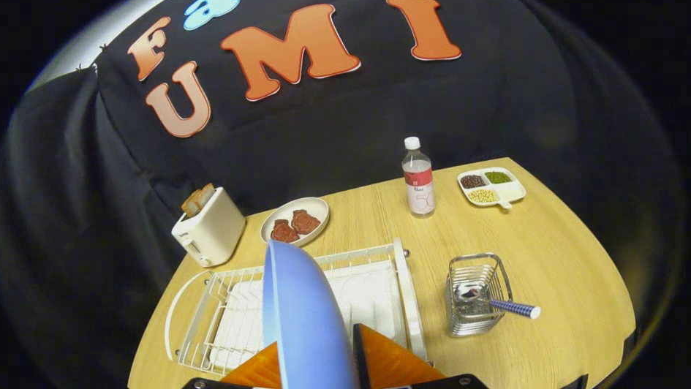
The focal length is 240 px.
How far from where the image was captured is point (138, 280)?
0.658 meters

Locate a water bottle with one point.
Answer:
(417,178)

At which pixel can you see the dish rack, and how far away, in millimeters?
(371, 300), 349 millimeters

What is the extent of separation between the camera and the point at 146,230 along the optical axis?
0.741m

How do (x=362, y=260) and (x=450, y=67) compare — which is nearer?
(x=362, y=260)

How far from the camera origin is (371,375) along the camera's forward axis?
7.3cm

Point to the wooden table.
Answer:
[550,262]

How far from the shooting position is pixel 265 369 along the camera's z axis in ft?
0.243

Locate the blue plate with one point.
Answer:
[308, 350]

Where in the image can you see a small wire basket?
(477,293)

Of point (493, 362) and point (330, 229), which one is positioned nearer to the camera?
point (493, 362)

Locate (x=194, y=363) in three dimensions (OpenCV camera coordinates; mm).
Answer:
(-290, 357, 271)

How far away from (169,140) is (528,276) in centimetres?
111.0

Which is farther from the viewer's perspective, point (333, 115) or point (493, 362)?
point (333, 115)

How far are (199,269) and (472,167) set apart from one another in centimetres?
85.9

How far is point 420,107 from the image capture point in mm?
628

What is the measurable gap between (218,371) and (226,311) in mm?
154

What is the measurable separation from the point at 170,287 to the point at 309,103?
0.745 metres

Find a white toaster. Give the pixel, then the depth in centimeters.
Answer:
[210,227], 51.7 centimeters

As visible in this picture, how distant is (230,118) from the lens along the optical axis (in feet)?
2.180

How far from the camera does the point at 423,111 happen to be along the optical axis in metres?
0.634

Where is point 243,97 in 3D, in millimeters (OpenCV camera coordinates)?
(-298, -350, 625)

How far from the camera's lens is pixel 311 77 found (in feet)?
1.947
